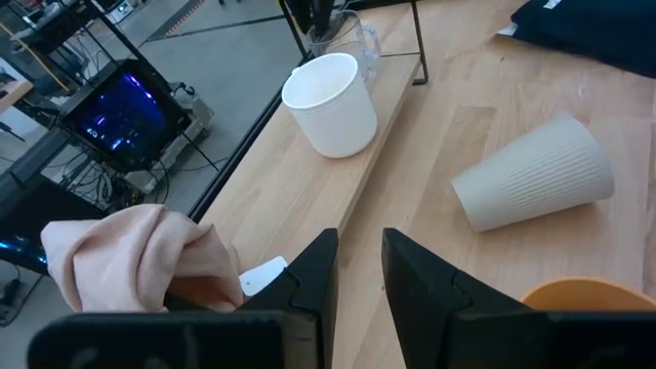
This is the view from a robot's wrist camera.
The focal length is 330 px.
> Which way would you flick the orange cup at (572, 293), left or right from the camera's view, to shrink its gap to the white mug at (326, 100)?
A. left B. right
A
> Does the white mug at (326, 100) fall short of being as close to the camera as the orange cup at (572, 293)?
A. yes B. no
A
> To push the ribbed beige cup at (547, 174) toward the white mug at (326, 100), which side of the ribbed beige cup at (547, 174) does my hand go on, left or right, from the camera's view?
A. left B. right
B
> If something moved straight from the lens to each object at the same pace, which trip, to the white mug at (326, 100) or the orange cup at (572, 293), would be slower?
A. the orange cup B. the white mug
B
> If y counts upward from the bottom of the image, does max(y of the orange cup at (572, 293), y of the ribbed beige cup at (547, 174)) equal the y of the orange cup at (572, 293)?
A. no B. yes
A
